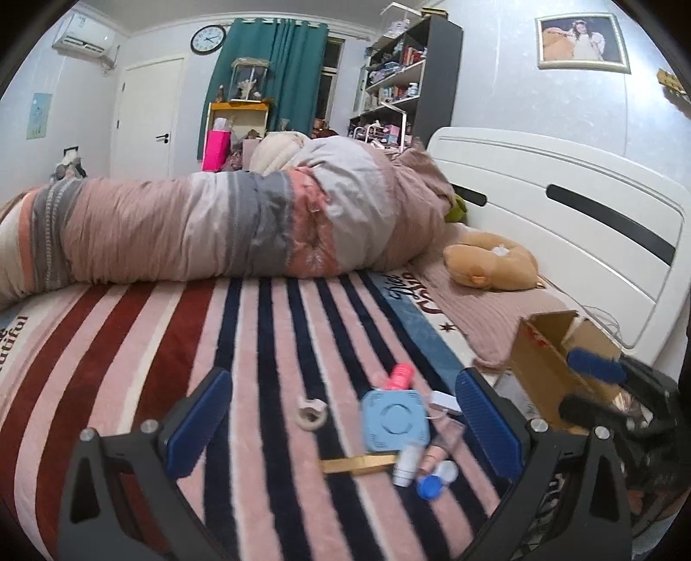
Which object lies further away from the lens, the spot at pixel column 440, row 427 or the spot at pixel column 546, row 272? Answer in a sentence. The spot at pixel column 546, row 272 is deeper.
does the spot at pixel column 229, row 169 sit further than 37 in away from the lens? Yes.
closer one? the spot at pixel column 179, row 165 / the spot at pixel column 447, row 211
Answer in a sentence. The nearer one is the spot at pixel column 447, row 211.
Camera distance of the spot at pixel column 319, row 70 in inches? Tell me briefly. 84.9 in, roughly.
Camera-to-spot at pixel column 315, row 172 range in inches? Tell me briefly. Roughly 24.2 in.
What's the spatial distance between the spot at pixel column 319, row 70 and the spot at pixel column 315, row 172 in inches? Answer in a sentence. I get 104.3 in.
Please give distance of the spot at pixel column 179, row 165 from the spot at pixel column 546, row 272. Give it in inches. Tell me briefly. Around 131.4 in.
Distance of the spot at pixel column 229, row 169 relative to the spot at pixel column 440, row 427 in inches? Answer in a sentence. I get 104.8 in.
